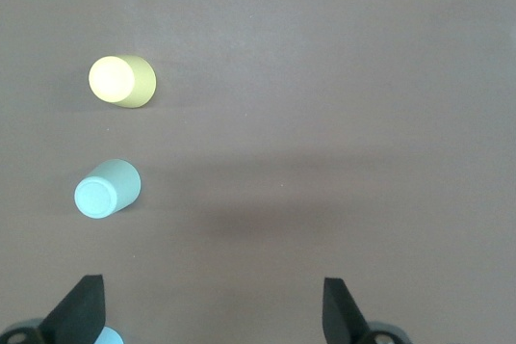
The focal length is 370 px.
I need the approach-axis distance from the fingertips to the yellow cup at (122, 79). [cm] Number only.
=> 30.9
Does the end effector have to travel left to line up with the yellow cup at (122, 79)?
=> Yes
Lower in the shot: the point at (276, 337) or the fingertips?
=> The point at (276, 337)
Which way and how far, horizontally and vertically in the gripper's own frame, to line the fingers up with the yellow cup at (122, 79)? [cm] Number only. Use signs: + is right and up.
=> [-13.3, 11.2]
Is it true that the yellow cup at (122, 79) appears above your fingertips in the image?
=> Yes
